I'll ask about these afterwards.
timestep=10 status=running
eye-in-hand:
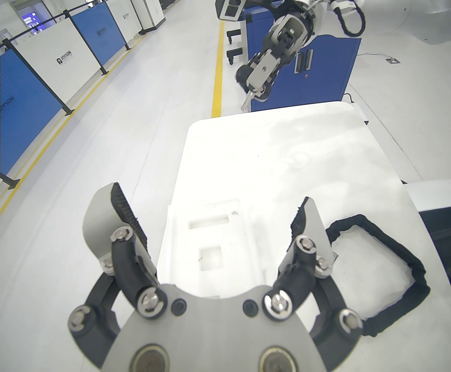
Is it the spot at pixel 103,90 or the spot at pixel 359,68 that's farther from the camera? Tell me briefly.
Farther: the spot at pixel 103,90
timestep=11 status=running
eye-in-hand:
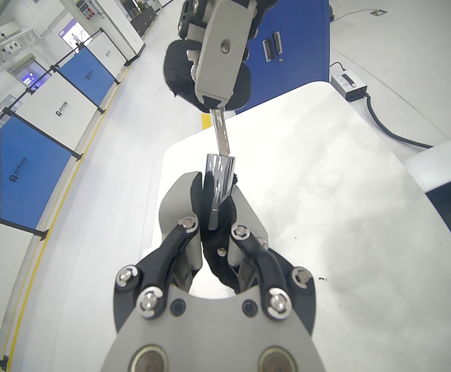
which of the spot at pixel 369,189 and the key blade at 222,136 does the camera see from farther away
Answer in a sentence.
The spot at pixel 369,189 is further away.
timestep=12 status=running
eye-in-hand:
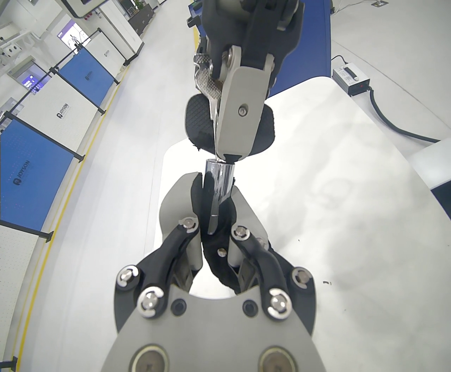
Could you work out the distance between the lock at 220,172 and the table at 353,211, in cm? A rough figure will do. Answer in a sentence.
It comes to 31 centimeters.
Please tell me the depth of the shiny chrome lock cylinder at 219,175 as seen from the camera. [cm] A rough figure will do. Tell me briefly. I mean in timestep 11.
Maybe 11 centimeters.
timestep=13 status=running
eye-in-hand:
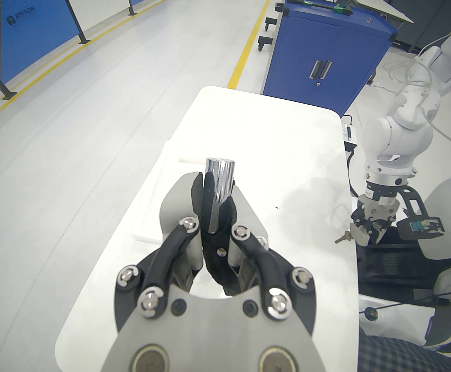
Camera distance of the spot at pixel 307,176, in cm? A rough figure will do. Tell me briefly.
Somewhere near 52 centimeters.
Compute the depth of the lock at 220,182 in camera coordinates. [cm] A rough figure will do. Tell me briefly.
Somewhere near 12 centimeters.
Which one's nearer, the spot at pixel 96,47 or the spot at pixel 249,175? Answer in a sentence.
The spot at pixel 249,175 is in front.
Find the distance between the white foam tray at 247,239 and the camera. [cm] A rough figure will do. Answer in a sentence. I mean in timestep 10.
It's 36 centimeters away.
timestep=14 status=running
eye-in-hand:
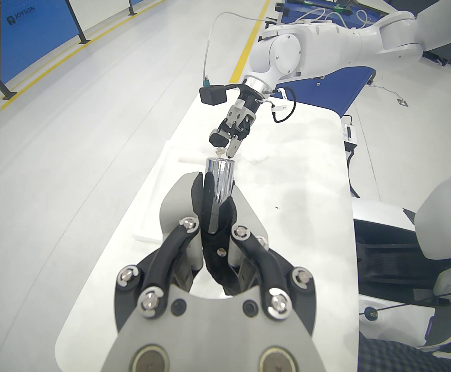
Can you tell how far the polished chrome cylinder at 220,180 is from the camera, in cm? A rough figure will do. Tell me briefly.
Depth: 12 centimeters.
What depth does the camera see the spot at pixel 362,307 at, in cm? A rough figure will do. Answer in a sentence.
The camera is 54 centimeters from the spot at pixel 362,307.
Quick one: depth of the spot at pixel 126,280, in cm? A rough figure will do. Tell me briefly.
7 centimeters, roughly.
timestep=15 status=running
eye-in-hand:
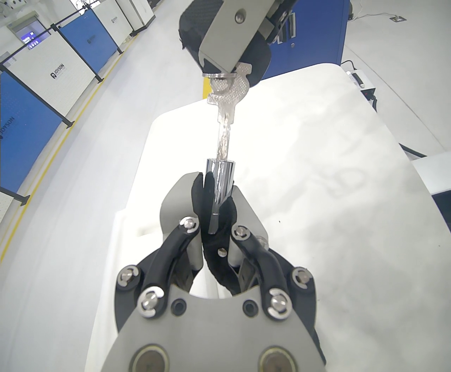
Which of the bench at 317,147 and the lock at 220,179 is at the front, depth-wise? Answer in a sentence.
The lock is closest.
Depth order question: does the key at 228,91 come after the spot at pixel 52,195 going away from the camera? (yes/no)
no
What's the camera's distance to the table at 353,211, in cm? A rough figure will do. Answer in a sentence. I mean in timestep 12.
The table at 353,211 sits about 30 centimeters away.
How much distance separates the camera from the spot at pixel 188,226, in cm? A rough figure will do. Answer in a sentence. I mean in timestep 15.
I'd estimate 8 centimeters.
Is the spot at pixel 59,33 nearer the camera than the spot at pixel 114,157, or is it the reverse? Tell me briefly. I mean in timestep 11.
Looks like the spot at pixel 114,157.
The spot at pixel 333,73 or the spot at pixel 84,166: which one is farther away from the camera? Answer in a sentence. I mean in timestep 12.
I'd go with the spot at pixel 84,166.
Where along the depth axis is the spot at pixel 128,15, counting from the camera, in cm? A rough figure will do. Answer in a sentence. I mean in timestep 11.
The depth is 486 centimeters.
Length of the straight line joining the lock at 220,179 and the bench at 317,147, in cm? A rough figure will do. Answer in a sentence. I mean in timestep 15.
That's roughly 32 centimeters.
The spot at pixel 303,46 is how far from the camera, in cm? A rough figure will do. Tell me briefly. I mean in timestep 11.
Maybe 87 centimeters.
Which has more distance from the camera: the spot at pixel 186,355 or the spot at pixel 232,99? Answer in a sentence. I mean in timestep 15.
The spot at pixel 232,99 is more distant.
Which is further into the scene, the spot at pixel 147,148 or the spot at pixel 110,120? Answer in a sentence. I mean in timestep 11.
The spot at pixel 110,120 is the more distant one.
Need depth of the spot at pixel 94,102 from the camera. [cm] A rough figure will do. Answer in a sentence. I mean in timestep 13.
It's about 167 centimeters away.
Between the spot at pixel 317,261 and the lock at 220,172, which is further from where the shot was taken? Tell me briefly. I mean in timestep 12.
the spot at pixel 317,261
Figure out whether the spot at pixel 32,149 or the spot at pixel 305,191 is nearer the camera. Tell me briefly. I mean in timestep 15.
Looks like the spot at pixel 305,191.
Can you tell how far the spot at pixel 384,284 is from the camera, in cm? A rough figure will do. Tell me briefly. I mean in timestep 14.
Maybe 62 centimeters.
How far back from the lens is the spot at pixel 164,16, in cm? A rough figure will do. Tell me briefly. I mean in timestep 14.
299 centimeters or so.
